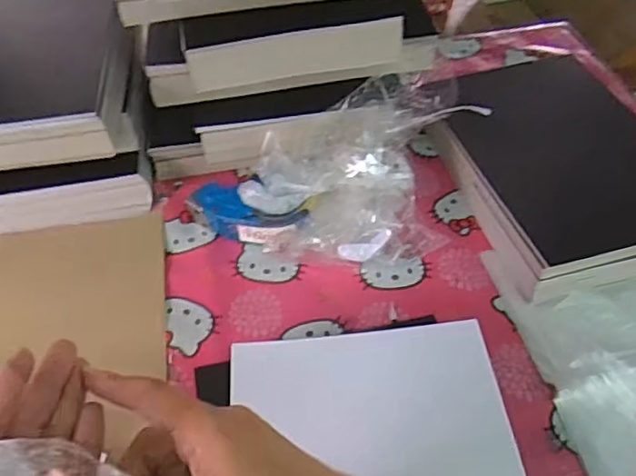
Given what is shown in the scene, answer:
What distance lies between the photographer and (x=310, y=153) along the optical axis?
2.450 feet

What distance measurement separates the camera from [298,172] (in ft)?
2.452

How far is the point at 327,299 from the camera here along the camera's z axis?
73.1cm

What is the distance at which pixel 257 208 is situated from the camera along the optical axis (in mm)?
756

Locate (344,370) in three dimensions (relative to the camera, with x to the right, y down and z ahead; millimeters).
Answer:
(25, 125, 575)

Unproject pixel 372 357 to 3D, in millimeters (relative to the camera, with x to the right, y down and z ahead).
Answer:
(52, 113, 576)

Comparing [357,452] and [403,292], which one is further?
[403,292]

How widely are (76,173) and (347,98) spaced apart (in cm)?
37.1

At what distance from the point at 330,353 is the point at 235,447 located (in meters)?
0.303

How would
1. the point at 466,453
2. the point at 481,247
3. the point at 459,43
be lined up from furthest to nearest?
the point at 459,43 → the point at 481,247 → the point at 466,453

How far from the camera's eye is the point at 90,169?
80.9 cm

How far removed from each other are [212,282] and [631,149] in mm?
614

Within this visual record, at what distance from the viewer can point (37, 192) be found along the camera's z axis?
81.8 centimetres

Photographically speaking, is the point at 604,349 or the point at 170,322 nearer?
the point at 604,349

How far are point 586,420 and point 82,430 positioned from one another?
1.612 ft

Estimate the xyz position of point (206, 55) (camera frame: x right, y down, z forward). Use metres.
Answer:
(-0.129, -0.212, 0.709)

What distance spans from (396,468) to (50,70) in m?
0.815

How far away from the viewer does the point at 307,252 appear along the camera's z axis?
0.726m

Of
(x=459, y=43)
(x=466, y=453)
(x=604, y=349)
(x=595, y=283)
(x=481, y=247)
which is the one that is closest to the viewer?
(x=466, y=453)

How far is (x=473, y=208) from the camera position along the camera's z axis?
803 millimetres

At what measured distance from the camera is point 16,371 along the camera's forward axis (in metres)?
0.298

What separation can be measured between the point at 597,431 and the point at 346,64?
1.617 feet

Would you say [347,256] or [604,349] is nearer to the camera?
[604,349]
